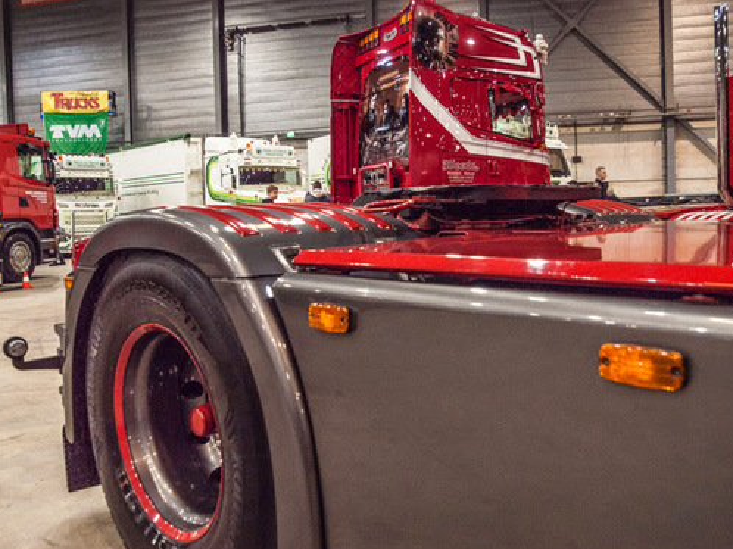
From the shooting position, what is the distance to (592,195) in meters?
2.55

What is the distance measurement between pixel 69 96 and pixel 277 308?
58.7 ft

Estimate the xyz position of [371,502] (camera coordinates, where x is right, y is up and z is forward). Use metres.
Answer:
(0.01, -0.44, 1.20)

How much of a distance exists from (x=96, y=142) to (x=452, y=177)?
14440 millimetres

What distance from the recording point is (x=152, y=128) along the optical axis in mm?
17071

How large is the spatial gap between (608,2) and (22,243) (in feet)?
44.7

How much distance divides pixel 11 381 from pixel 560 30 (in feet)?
46.4

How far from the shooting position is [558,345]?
90 cm

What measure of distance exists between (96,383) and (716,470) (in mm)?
1651

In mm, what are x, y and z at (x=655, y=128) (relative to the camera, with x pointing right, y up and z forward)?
(6792, 3424, 14216)

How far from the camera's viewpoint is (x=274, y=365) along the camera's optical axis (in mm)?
1291

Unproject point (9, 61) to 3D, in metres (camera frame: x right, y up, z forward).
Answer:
(-10.70, 6.40, 18.04)

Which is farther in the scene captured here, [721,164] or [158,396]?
[721,164]

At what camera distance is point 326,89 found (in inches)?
628

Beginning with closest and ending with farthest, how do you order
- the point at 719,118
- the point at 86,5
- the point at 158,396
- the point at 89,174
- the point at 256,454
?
the point at 256,454 → the point at 158,396 → the point at 719,118 → the point at 89,174 → the point at 86,5

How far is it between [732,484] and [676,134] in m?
15.3

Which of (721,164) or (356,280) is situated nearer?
(356,280)

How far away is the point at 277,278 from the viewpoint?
4.50 ft

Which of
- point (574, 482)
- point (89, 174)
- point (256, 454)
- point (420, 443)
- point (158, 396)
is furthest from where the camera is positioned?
point (89, 174)

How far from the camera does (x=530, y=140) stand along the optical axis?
5.69 metres

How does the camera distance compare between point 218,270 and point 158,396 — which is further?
point 158,396

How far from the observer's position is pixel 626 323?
2.75 feet

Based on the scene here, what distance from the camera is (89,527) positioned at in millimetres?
2198
